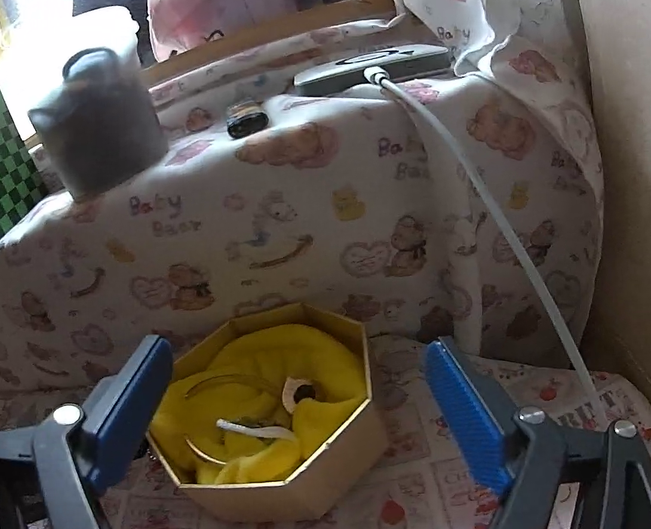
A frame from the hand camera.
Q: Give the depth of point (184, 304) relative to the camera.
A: 213 millimeters
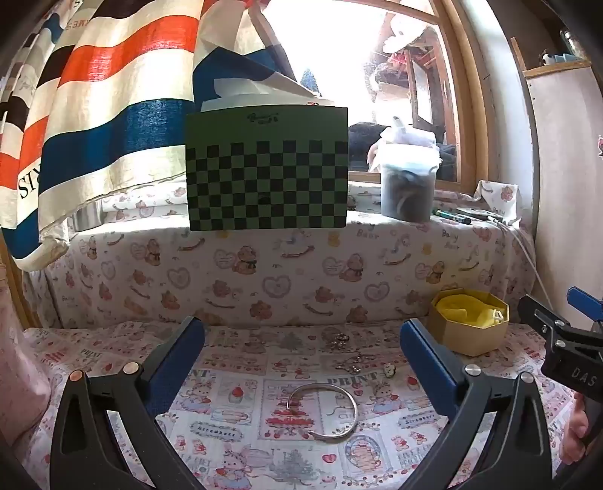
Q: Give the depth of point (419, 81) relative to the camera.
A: 759 millimeters
